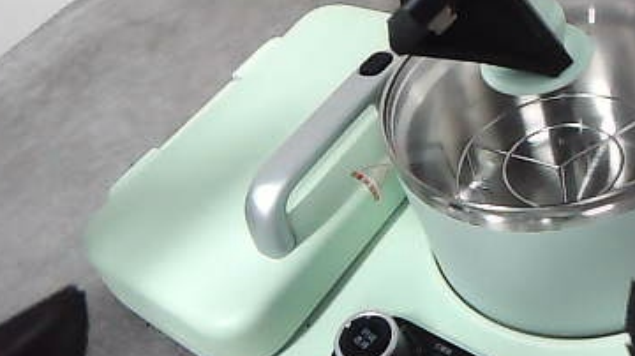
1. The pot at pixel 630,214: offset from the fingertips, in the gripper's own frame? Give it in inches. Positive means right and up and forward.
4.2, -3.0, 6.9
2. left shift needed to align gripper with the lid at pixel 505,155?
No
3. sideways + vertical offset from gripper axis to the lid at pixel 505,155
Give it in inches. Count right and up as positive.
2.8, -3.2
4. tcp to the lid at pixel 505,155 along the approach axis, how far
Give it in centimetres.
24.4
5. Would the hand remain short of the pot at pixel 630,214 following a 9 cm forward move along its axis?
Yes
